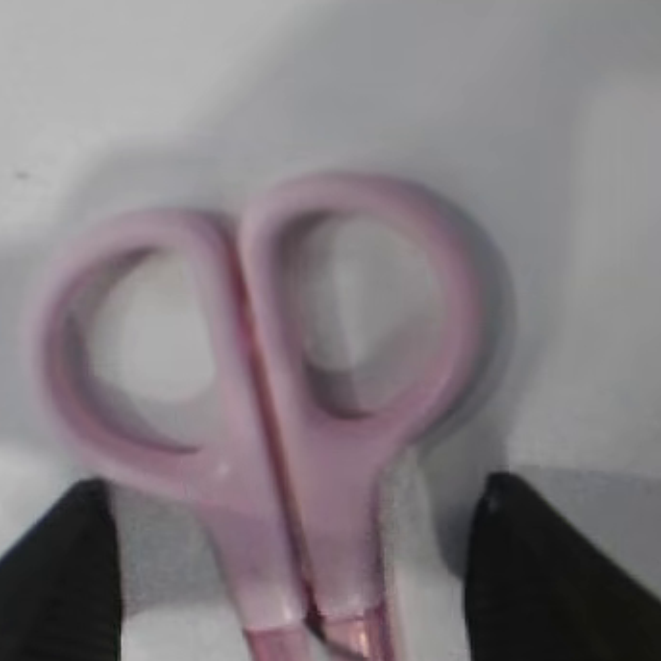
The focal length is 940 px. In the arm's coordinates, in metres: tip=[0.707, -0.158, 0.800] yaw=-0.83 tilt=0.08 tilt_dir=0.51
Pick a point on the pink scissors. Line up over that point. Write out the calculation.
Pink scissors: pixel (268, 362)
Going straight down, the gripper lands at: (289, 503)
Gap right in the image: about -0.003 m
Gap up in the image: about 0.020 m
Image right, in the arm's axes = (cos(yaw), sin(yaw)) = (cos(-0.83), sin(-0.83)) = (0.675, -0.738)
Image up, in the arm's axes = (-sin(yaw), cos(yaw)) = (0.738, 0.675)
Move = gap right * image right + gap up * image up = -0.003 * (0.675, -0.738) + 0.020 * (0.738, 0.675) = (0.013, 0.016) m
Target = tip + move = (0.707, -0.158) + (0.013, 0.016) = (0.720, -0.142) m
Distance to move = sqrt(0.013^2 + 0.016^2) = 0.021 m
Lined up already (within 0.02 m)? 0.021 >= 0.02, so no
